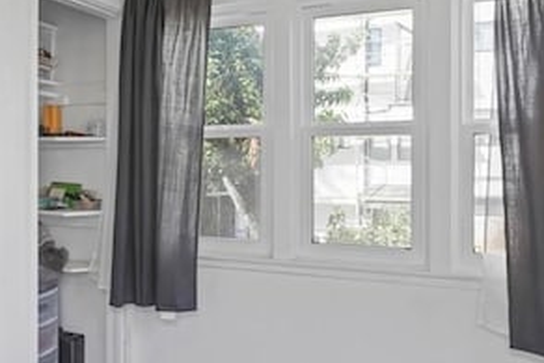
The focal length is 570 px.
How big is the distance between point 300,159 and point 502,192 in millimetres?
955

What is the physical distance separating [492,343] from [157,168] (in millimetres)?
1754

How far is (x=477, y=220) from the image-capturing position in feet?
8.32

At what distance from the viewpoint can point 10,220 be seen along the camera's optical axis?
7.86ft

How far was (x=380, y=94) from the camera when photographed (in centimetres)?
270

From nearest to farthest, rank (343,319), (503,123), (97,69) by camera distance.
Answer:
(503,123) < (343,319) < (97,69)

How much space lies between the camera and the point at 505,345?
2.45m

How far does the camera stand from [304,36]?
282 cm

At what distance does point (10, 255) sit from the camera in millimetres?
2403

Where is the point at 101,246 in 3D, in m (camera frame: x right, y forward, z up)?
(-0.94, 3.14, -0.35)

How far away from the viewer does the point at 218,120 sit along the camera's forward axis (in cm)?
304

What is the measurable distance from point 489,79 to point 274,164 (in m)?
1.08

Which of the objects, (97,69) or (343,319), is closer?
(343,319)

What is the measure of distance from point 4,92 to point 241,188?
1.25 meters

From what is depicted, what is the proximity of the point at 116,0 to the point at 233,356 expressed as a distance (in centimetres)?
197

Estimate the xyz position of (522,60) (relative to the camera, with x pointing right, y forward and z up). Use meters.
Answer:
(0.98, 2.22, 0.48)

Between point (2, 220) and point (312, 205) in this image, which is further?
point (312, 205)

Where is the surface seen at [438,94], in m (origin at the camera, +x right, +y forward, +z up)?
(0.74, 2.50, 0.39)

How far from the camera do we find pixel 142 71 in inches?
115

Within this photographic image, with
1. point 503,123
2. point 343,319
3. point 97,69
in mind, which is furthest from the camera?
point 97,69

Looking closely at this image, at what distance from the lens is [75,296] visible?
3350mm

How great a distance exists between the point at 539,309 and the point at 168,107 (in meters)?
1.88
